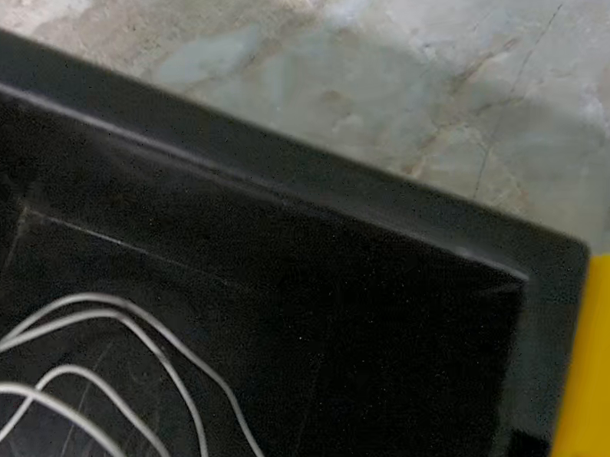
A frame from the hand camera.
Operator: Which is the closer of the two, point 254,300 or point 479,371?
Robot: Point 479,371.
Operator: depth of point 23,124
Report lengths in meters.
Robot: Around 0.08 m.
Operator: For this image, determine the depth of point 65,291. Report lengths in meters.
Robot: Around 0.14 m.
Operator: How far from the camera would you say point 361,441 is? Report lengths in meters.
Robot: Around 0.12 m.
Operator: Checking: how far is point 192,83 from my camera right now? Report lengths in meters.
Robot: Around 0.17 m.
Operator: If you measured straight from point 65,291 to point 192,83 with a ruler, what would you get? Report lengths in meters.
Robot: Around 0.07 m.
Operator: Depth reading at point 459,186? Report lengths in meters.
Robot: Around 0.19 m.
